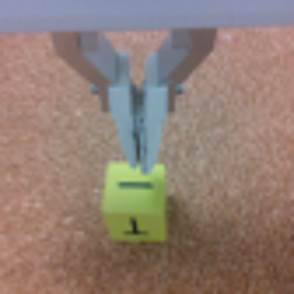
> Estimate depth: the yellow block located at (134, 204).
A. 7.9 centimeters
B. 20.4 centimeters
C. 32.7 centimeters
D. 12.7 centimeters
B. 20.4 centimeters
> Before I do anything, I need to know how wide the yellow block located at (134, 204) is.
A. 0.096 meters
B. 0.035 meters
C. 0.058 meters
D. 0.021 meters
B. 0.035 meters
